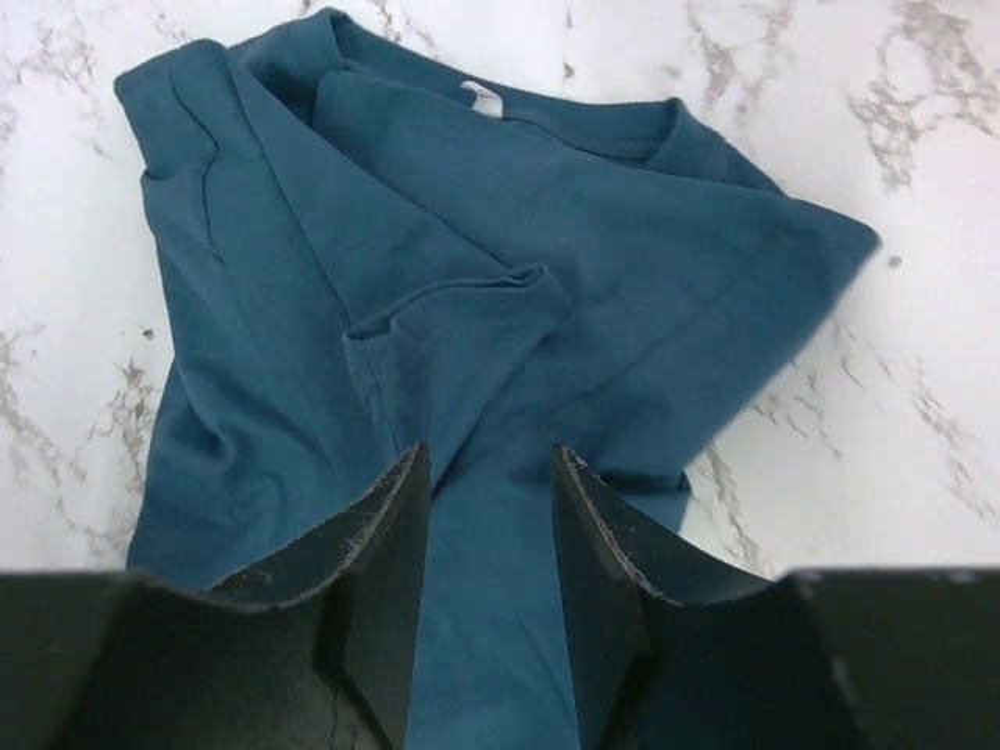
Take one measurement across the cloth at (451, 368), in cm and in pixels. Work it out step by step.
Real size ~ 26.8 cm
Opposite edges: (142, 185), (682, 506)
Size in the image = sqrt((682 - 142)**2 + (506 - 185)**2) = 628 px
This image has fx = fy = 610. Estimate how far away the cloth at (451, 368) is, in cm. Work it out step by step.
Depth = focal length * real size / size in the image = 610 * 26.8 / 628 = 26.0 cm
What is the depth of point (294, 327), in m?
0.253
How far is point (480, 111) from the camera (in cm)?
27.6
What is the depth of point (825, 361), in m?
0.265
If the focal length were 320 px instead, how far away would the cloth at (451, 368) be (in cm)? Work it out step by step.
Depth = focal length * real size / size in the image = 320 * 26.8 / 628 = 13.7 cm
